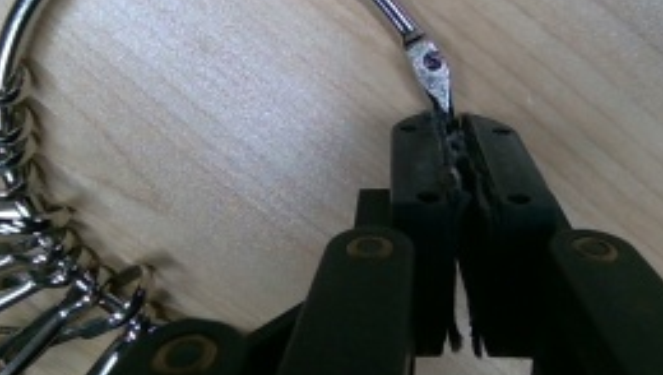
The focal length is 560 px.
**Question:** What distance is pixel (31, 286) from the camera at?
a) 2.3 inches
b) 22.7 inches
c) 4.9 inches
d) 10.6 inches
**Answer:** c

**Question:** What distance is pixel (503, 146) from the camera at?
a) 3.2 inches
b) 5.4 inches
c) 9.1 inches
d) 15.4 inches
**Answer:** a

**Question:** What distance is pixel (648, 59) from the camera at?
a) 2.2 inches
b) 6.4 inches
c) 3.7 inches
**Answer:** c

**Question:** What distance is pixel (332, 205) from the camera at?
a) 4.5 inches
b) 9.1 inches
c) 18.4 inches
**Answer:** a

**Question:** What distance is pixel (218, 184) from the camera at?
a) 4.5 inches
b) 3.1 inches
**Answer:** a

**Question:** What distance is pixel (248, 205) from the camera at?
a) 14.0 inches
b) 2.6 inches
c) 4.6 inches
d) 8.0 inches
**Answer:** c

